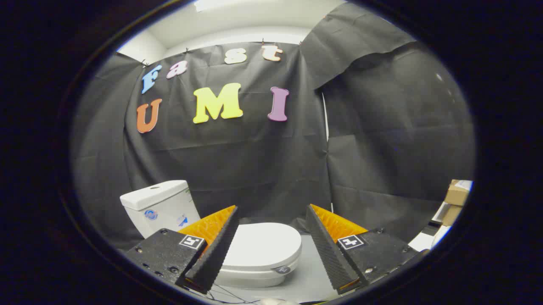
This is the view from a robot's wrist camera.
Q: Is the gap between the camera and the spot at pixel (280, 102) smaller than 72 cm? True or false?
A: false
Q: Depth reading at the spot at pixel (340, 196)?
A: 84.7 cm
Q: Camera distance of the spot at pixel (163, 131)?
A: 85.1 cm
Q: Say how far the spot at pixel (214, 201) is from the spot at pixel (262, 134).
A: 77.9 cm
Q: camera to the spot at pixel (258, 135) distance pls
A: 104.0 cm
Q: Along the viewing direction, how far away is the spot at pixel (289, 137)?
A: 109.2 cm
